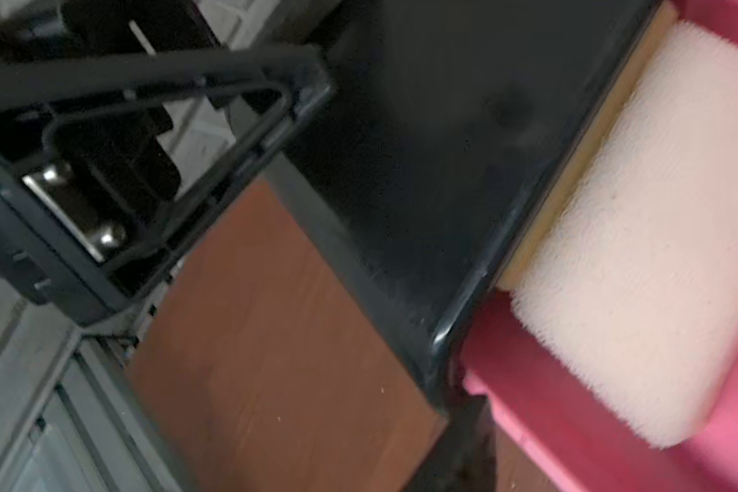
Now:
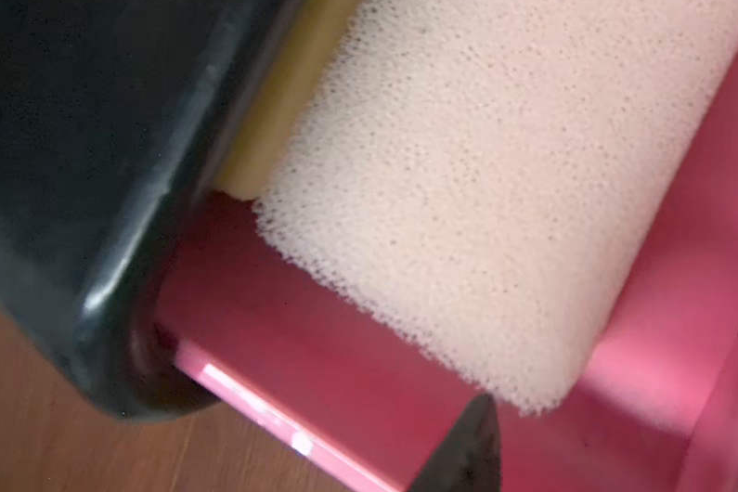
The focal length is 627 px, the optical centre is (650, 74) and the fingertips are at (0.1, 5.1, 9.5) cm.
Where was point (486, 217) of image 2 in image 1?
[639, 315]
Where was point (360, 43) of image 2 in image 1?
[578, 201]
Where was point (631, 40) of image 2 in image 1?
[732, 212]
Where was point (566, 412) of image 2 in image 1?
[682, 456]
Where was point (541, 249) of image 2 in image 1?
[670, 339]
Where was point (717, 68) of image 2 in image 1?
out of view
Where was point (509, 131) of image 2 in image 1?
[657, 262]
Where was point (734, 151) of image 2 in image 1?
out of view
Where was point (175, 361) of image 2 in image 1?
[462, 382]
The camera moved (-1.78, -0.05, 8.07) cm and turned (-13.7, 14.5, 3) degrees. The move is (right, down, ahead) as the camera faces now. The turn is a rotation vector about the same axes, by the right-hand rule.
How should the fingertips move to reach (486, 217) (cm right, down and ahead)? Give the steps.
In image 1: (639, 315)
Lens distortion: small, but non-square pixels can throw off triangulation
Depth by eye ≈ 12.5 cm
Right of the camera ≈ -3.3 cm
Down from the camera ≈ 2.7 cm
Offset = (right, down, depth) − fingertips = (-3.3, 2.7, 12.5) − (0.1, 5.1, 9.5) = (-3.4, -2.4, 3.0) cm
Between the fingers? no
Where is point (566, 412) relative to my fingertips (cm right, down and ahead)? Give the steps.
In image 1: (682, 456)
Lens distortion: small, but non-square pixels can throw off triangulation
Depth by eye ≈ 13.4 cm
Right of the camera ≈ -1.8 cm
Down from the camera ≈ 6.8 cm
Offset = (right, down, depth) − fingertips = (-1.8, 6.8, 13.4) − (0.1, 5.1, 9.5) = (-1.9, 1.7, 3.9) cm
Between the fingers? no
